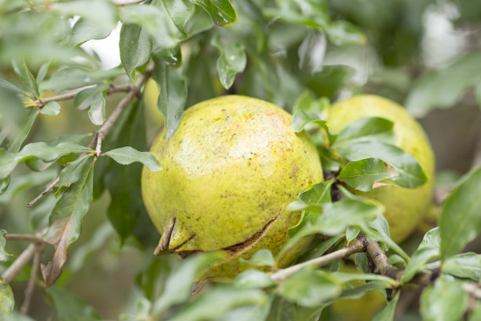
What's the range from the camera to the surface at (217, 116)?
=> 32.4cm, roughly.
Depth reading at the surface at (224, 245)?
=> Estimated at 31.3cm.
What's the depth to the sunlit leaf at (67, 223)?
=> The sunlit leaf at (67, 223) sits about 30.8cm away.
If I'm looking through this camera, how far away is the yellow-green pomegranate at (229, 180)?
=> It's roughly 30.3cm from the lens.
Checking: how far is the surface at (185, 204) from my camera right now?
=> Looks like 31.1cm.
In this picture, how far from the camera is the thin twig at (110, 120)?
=> Depth: 33.8cm.
